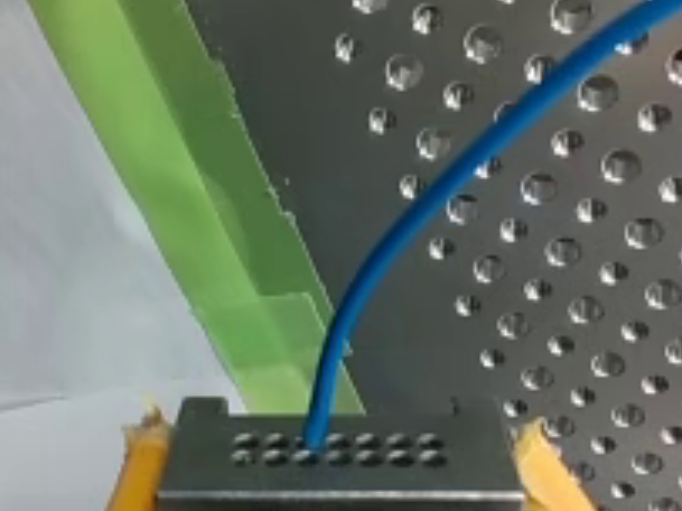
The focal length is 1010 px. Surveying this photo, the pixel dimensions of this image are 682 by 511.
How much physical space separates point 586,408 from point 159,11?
16.1cm

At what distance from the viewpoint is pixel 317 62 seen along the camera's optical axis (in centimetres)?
24.9

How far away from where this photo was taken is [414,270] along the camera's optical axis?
279 mm

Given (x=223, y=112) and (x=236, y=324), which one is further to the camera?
(x=236, y=324)

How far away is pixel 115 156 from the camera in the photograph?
0.28m

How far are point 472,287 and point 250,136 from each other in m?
0.07

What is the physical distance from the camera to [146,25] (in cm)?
25.3

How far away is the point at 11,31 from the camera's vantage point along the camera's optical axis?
0.27 meters

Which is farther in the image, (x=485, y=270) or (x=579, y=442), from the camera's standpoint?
(x=579, y=442)

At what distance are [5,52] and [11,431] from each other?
0.547ft

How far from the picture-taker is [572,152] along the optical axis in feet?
0.81

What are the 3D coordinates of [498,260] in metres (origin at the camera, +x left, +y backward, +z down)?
(-0.042, -0.271, 0.001)

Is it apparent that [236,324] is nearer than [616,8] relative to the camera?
No

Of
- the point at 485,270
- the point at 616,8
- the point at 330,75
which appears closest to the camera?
the point at 616,8

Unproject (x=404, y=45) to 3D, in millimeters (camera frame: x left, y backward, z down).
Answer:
(-15, -241, -49)

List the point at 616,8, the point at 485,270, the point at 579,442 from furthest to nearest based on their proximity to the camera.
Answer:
1. the point at 579,442
2. the point at 485,270
3. the point at 616,8

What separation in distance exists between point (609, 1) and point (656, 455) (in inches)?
5.61

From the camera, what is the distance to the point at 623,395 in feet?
0.95

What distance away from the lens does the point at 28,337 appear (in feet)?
1.12

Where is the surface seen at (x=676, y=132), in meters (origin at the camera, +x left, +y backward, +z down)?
(-0.078, -0.240, -0.028)

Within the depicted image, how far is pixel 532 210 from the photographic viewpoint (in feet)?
0.85

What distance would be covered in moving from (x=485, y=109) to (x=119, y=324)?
0.464 feet

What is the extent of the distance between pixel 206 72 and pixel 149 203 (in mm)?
47
